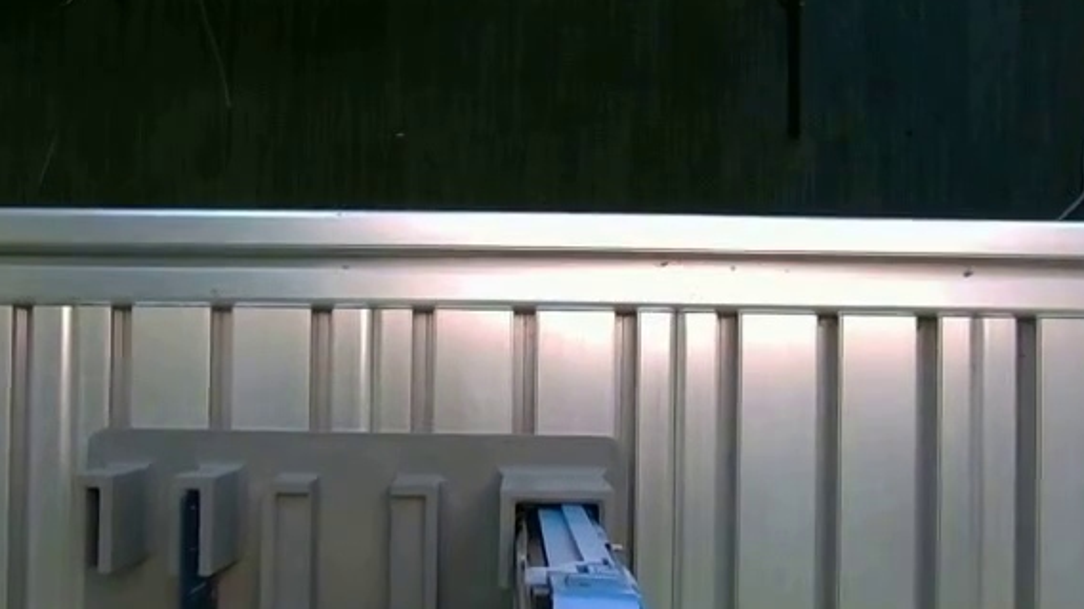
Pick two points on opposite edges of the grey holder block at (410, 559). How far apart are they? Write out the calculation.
Physical size ≈ 1.8 cm
Endpoints: (390, 559), (437, 559)
Apparent size = 437 − 390 = 47 px
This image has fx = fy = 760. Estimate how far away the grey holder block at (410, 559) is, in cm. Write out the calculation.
Distance = focal length × physical size ÷ apparent size = 760 × 1.8 ÷ 47 = 29.1 cm
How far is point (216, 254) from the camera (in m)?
0.295
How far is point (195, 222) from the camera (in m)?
0.293
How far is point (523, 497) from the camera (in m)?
0.252
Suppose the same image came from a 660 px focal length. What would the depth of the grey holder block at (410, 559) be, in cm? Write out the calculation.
Distance = focal length × physical size ÷ apparent size = 660 × 1.8 ÷ 47 = 25.3 cm
